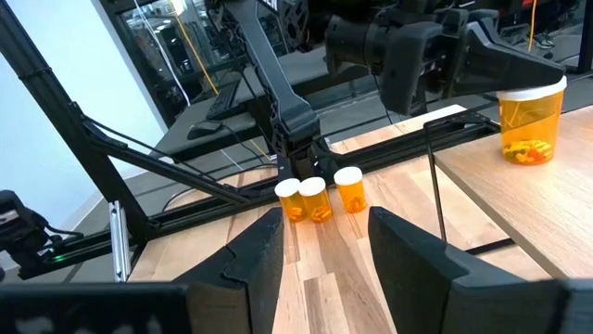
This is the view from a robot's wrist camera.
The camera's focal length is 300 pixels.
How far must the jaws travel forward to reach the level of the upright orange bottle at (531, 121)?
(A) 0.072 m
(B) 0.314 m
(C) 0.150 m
(C)
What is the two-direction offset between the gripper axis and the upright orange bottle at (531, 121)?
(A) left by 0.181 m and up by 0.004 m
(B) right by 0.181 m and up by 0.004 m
(B)
